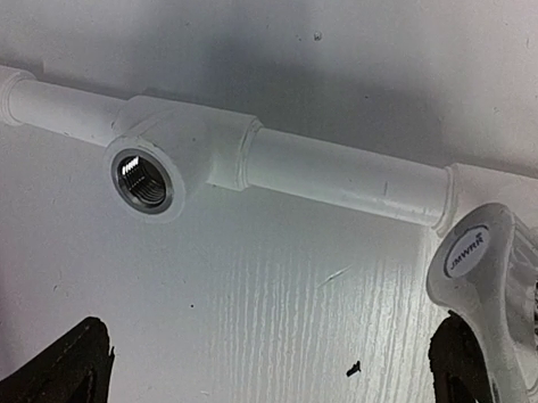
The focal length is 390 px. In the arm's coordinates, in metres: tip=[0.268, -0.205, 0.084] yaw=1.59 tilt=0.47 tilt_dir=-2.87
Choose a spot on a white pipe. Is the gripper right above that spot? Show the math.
White pipe: pixel (358, 180)
Where the gripper would land: (299, 255)
Offset right in the picture ≈ 0.026 m
Offset up in the picture ≈ 0.039 m
Picture right, in the arm's axes = (cos(yaw), sin(yaw)) = (cos(1.59), sin(1.59)) = (-0.019, 1.000)
Picture up, in the arm's axes = (-sin(yaw), cos(yaw)) = (-1.000, -0.019)
Move = offset right × picture right + offset up × picture up = 0.026 × (-0.019, 1.000) + 0.039 × (-1.000, -0.019) = (-0.039, 0.025) m
Target = tip + move = (0.268, -0.205) + (-0.039, 0.025) = (0.229, -0.180) m
Distance to move = √((-0.039)² + 0.025²) = 0.046 m
Lined up (within 0.02 m)? 0.046 ≥ 0.02, so no
